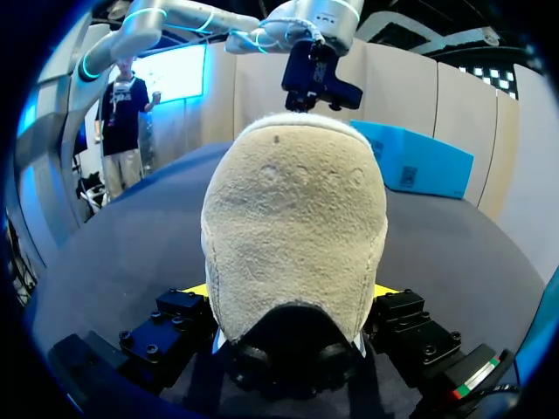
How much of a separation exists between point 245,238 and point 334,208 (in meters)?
0.032

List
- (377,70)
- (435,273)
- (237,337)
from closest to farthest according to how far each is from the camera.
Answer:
(237,337) → (435,273) → (377,70)

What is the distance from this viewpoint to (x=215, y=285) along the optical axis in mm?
64

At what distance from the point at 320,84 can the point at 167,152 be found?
7.775 ft

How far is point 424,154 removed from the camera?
1.043 feet

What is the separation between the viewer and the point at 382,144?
1.290 feet

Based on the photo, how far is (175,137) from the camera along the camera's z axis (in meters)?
1.728

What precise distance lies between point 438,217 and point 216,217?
0.370 meters

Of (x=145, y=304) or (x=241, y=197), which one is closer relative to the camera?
(x=241, y=197)

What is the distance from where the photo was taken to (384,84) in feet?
4.324

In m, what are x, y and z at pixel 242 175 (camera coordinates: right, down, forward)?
(-0.017, -0.014, 0.061)

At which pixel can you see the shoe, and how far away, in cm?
(293, 218), 6.0 cm

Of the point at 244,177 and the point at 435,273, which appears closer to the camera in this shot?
the point at 244,177

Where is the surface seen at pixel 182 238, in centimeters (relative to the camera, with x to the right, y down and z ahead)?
(-13.0, 2.9, 19.2)

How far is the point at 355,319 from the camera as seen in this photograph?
6.3 cm

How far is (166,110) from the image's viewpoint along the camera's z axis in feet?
5.045

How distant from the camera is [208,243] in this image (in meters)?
0.065

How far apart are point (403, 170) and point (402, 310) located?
14.48 inches
